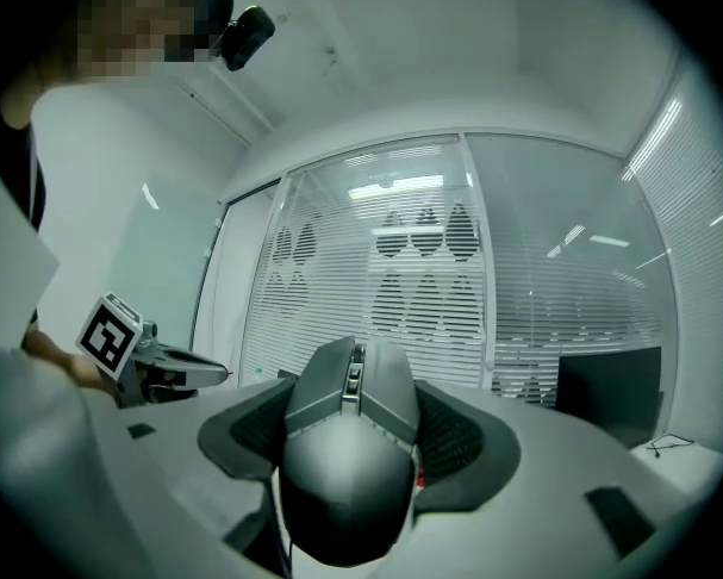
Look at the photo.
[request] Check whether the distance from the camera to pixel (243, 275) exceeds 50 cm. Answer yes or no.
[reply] Yes.
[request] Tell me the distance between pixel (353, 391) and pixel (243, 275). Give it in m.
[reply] 1.388 m.
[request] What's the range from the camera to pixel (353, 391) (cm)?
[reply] 8.7 cm.
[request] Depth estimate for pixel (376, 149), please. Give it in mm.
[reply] 918 mm.
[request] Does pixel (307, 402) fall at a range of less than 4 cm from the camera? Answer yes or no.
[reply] No.
